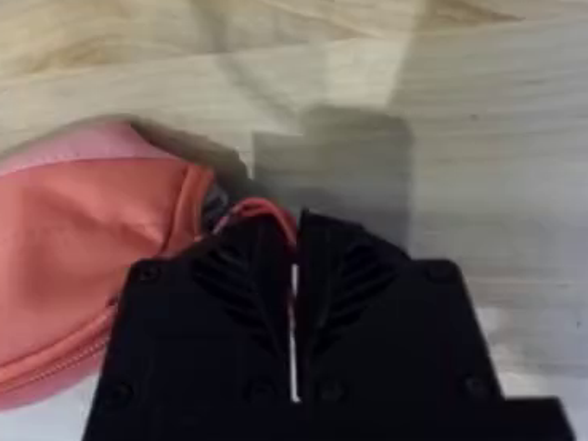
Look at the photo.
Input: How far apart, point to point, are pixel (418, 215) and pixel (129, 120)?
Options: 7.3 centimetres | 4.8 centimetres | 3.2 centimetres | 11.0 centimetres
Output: 11.0 centimetres
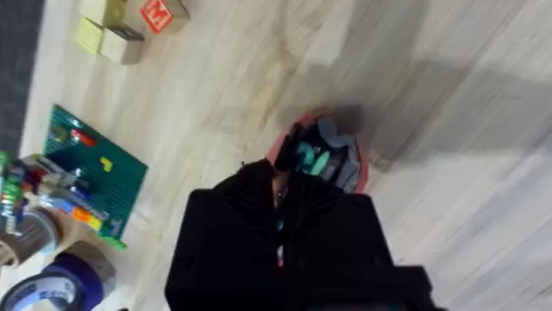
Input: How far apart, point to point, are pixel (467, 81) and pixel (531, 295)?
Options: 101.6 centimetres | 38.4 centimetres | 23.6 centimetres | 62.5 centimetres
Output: 23.6 centimetres
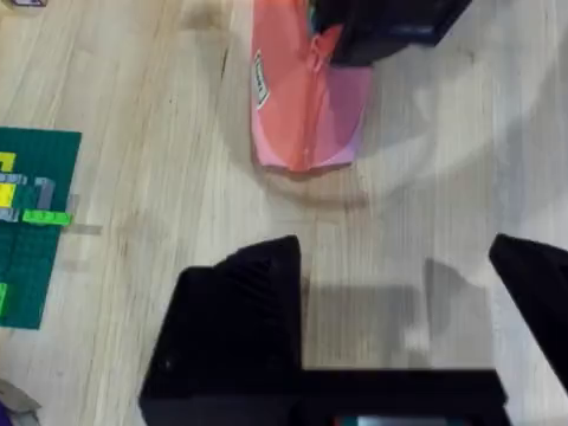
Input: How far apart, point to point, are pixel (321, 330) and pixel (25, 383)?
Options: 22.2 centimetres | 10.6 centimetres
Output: 22.2 centimetres
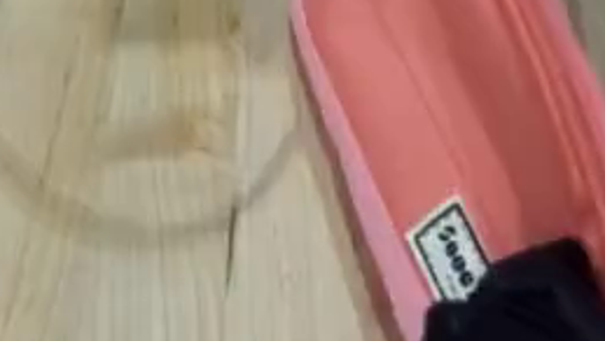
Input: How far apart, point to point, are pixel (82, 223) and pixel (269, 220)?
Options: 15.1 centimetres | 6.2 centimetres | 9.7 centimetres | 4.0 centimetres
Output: 6.2 centimetres
